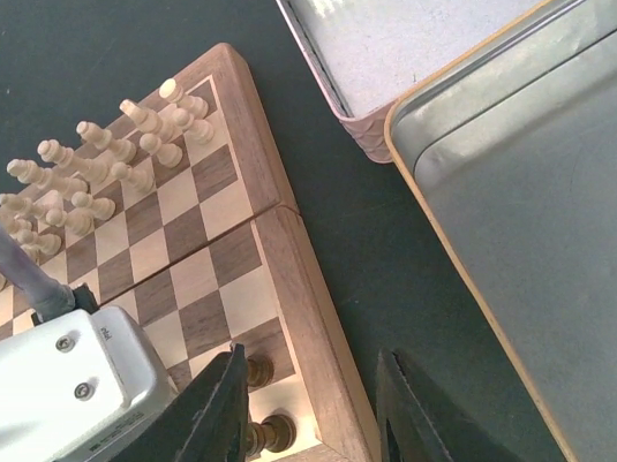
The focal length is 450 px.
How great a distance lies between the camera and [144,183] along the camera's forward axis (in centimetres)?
30.1

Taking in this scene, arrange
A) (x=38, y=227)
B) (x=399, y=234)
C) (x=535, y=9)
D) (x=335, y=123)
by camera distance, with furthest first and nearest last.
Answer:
(x=38, y=227) > (x=335, y=123) > (x=399, y=234) > (x=535, y=9)

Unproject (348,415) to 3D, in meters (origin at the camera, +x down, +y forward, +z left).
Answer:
(0.082, 0.204, -0.018)

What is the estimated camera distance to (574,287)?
0.646ft

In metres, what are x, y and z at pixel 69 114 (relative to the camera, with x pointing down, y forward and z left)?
(-0.113, 0.426, 0.231)

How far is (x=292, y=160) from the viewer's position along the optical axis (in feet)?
0.949

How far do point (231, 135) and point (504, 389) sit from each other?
8.11 inches

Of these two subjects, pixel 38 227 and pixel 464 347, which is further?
pixel 38 227

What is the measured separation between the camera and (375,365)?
0.752 feet

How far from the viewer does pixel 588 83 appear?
21.7 cm

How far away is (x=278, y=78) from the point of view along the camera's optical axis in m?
0.315

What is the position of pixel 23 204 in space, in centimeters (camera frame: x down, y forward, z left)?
(-1.9, 32.3, 20.9)

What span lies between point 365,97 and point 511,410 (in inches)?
7.23

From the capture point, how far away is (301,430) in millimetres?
211

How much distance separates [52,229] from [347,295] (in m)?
0.243

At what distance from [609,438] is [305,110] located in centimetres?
23.2

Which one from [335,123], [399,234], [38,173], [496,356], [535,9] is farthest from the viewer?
[38,173]

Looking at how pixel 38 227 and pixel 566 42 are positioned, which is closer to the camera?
pixel 566 42

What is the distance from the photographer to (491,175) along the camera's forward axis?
0.226 meters

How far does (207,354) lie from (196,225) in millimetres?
78

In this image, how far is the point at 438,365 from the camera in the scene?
0.216 meters

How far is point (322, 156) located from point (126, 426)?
0.184 m

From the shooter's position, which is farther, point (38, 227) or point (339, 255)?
point (38, 227)
